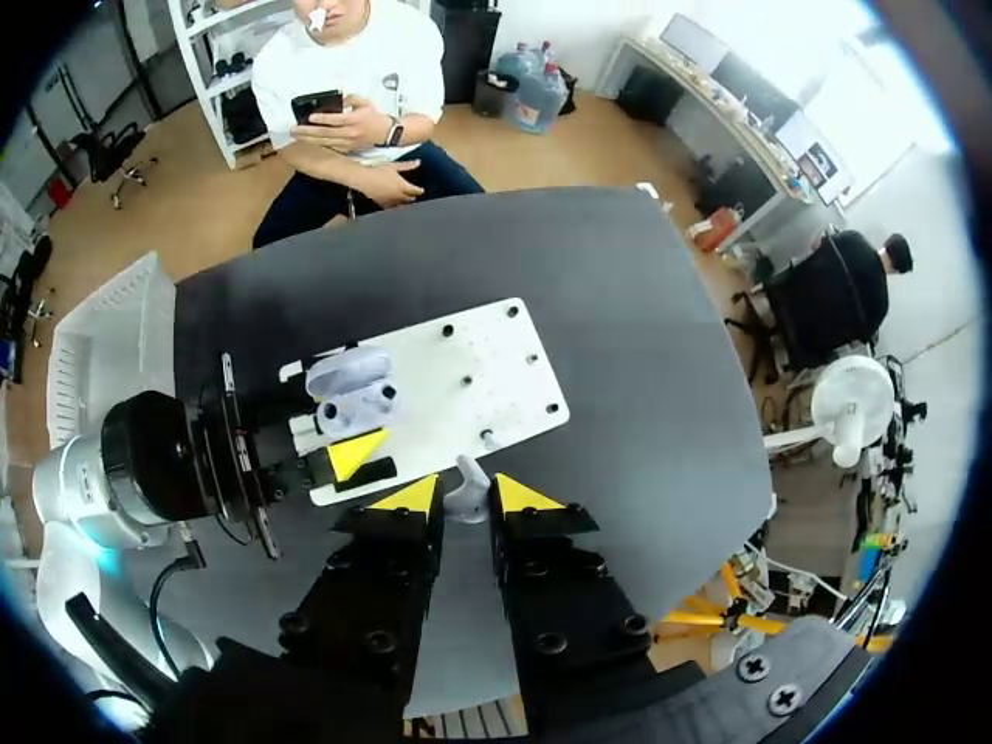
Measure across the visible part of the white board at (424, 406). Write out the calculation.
Actual span ~ 15.8 cm
Endpoints: (398, 330), (445, 468)
Span in the image = sqrt((445 - 398)**2 + (468 - 330)**2) = 146 px
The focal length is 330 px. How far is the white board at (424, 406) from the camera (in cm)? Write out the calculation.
Depth = focal length * actual span / span in the image = 330 * 15.8 / 146 = 35.7 cm
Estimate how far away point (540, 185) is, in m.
1.474
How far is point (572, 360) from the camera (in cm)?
38.7
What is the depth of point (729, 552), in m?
0.342
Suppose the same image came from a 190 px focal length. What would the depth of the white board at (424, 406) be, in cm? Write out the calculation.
Depth = focal length * actual span / span in the image = 190 * 15.8 / 146 = 20.6 cm
